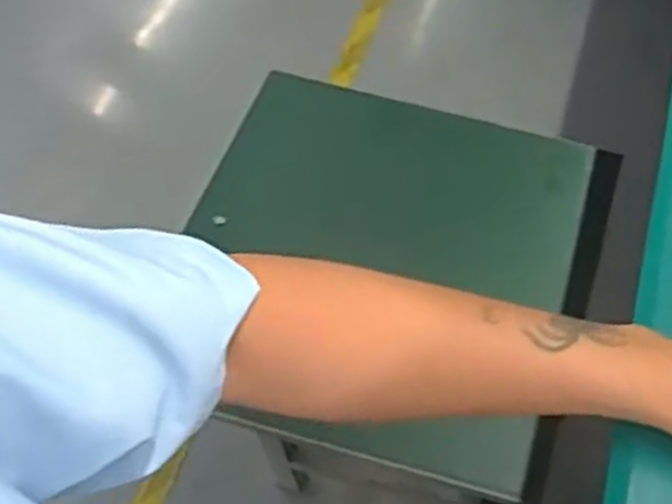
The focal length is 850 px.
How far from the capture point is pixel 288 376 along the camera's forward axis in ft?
1.401

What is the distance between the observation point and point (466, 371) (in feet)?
1.345

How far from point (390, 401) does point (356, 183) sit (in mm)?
471

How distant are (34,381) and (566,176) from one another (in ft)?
2.138

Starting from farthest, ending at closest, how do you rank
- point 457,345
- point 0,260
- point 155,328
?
point 457,345
point 155,328
point 0,260

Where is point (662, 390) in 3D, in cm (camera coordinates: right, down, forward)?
(15.8, 6.7, 39.2)

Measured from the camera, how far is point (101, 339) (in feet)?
1.099

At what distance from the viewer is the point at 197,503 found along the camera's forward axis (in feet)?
3.911

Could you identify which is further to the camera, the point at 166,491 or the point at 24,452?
the point at 166,491

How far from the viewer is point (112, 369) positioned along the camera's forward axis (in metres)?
0.336

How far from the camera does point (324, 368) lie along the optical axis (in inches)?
16.60

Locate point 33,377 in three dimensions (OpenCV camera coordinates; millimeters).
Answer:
(-100, 43, 303)

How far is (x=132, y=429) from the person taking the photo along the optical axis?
0.342m

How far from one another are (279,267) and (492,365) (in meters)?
0.117

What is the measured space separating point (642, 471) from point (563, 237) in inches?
17.15

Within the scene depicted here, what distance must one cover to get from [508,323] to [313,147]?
0.507 meters

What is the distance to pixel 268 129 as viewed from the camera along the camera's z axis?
2.953 ft

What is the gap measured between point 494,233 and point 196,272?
1.690 ft

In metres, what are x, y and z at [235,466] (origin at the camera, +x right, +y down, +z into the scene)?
(-0.135, 0.297, 1.200)

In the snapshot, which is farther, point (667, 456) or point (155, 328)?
point (667, 456)

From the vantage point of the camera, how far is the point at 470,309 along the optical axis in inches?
16.55

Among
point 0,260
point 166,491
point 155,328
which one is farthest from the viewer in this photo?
point 166,491
